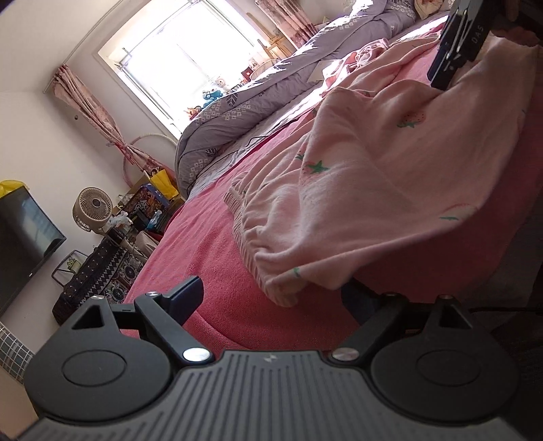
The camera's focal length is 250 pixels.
### Pick the nearer of the surface at x=187, y=178 and the surface at x=142, y=44.
surface at x=187, y=178

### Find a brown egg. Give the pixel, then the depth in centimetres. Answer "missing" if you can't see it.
missing

### Locate a pink bedspread and estimate the distance from the camera (centimetres). Answer "missing" if you can't see it.
x=210, y=257, 27 centimeters

